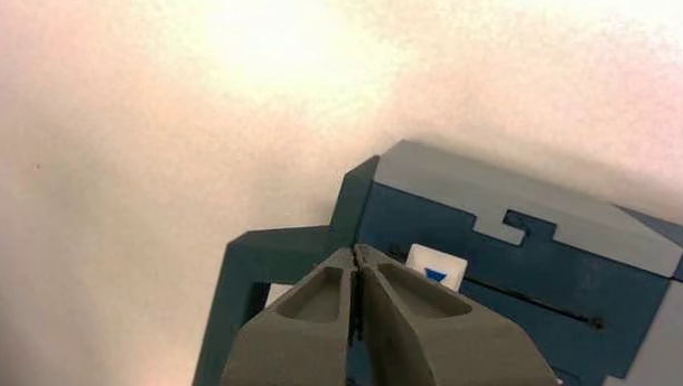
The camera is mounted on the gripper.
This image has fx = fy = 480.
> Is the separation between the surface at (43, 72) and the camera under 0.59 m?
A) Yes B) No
A
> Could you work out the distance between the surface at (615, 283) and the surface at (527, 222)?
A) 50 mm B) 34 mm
B
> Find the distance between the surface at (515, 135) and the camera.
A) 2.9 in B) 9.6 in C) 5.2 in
B
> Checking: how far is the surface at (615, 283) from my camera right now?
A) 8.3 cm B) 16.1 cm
B
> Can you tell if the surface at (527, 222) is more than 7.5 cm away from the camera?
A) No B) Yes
B
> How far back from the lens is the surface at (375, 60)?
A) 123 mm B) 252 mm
B
